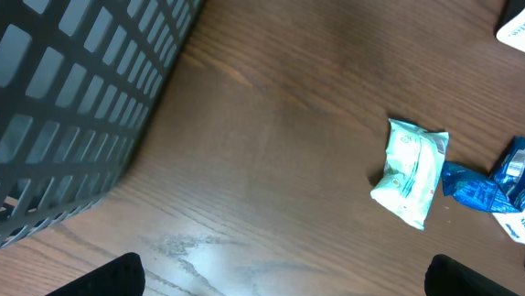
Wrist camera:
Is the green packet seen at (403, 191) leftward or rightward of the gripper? right
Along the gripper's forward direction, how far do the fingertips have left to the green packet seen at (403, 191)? 224 mm
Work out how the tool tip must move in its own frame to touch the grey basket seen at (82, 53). left by 119 mm, then up by 55 mm, then forward by 116 mm
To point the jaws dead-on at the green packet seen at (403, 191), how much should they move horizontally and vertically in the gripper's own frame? right by 140 mm, then down by 106 mm
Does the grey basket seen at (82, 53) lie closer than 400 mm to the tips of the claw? yes
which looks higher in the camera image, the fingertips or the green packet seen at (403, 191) the green packet seen at (403, 191)
